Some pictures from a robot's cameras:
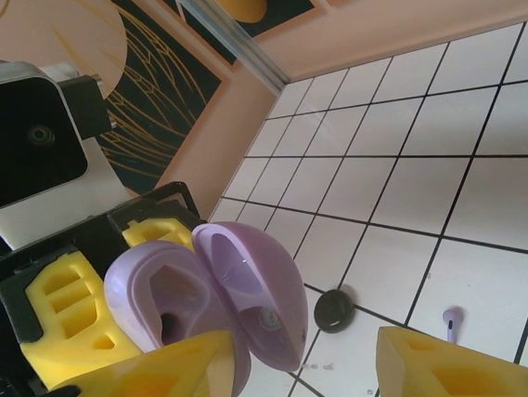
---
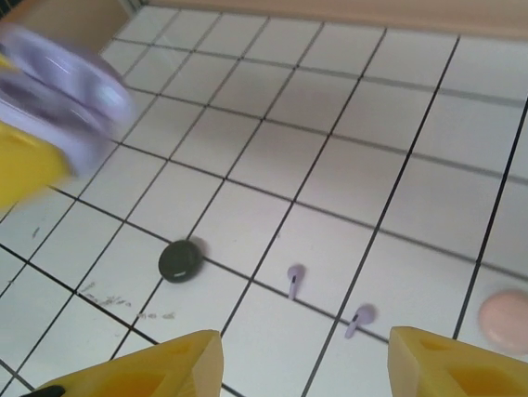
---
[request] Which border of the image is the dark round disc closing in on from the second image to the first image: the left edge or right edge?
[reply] right edge
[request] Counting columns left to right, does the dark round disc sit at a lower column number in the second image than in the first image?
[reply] yes
